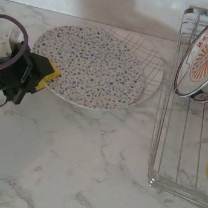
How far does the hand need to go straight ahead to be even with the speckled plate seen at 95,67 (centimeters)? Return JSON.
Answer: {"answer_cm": 41.2}
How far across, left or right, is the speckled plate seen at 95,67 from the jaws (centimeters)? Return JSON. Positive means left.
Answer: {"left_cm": -1.1}
